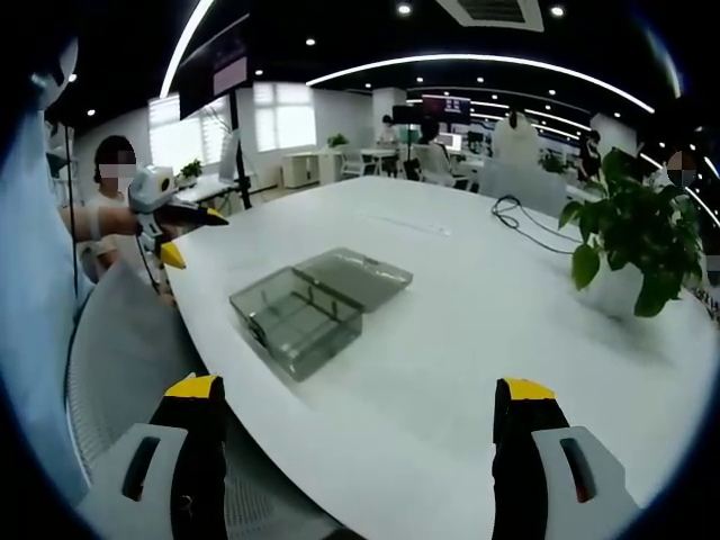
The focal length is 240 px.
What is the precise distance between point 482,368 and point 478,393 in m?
0.04

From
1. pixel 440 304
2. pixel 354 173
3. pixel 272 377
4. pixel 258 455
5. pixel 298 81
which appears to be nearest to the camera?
pixel 258 455

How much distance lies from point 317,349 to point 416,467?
16.1 cm

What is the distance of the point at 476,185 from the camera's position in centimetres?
204.8

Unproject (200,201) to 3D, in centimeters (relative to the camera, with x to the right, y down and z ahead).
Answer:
(-63.1, -29.2, 75.8)

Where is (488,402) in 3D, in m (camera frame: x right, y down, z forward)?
(0.142, 0.140, 0.209)

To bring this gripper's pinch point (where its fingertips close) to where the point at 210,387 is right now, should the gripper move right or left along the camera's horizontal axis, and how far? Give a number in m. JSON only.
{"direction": "left", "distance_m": 0.069}

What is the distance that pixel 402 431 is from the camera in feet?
0.64

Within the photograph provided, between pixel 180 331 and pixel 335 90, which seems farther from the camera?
pixel 335 90

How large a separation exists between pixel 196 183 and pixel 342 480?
3335 mm

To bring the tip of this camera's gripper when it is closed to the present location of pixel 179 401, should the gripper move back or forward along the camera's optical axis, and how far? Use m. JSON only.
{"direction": "back", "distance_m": 0.060}

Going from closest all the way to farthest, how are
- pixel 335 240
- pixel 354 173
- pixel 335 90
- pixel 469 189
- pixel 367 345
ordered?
pixel 367 345 < pixel 335 240 < pixel 469 189 < pixel 354 173 < pixel 335 90

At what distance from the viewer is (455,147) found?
2389 mm

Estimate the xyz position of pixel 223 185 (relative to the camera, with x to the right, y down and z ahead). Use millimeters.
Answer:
(-622, -412, 899)

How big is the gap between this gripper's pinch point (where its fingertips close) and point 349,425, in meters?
0.12

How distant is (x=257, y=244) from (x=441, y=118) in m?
2.67

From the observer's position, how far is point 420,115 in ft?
9.85

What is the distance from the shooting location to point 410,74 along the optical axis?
3713 mm

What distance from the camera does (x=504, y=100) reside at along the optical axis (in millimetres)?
3696

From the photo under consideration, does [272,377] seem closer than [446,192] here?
Yes

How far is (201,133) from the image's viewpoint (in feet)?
10.54

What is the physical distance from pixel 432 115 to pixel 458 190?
1.90 m

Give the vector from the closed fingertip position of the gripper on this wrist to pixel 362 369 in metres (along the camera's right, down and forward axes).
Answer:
(-0.001, 0.048, 0.140)

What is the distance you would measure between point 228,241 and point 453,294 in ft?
1.97

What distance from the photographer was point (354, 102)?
5.05 m

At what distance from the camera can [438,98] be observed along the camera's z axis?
6.875ft

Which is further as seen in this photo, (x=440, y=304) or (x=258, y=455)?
(x=440, y=304)
